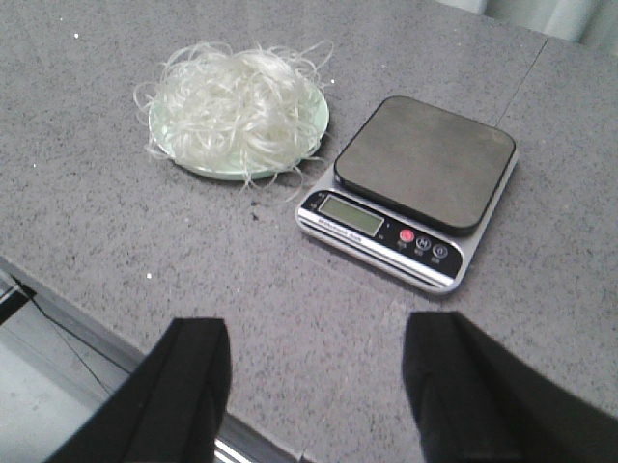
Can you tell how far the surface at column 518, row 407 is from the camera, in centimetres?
About 7.7 centimetres

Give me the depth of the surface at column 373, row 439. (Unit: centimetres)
About 31.2 centimetres

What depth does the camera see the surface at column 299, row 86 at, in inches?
About 18.1 inches

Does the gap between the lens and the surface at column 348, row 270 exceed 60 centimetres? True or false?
False

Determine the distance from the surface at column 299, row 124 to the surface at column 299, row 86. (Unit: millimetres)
About 41 millimetres

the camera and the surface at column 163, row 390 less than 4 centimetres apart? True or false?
False

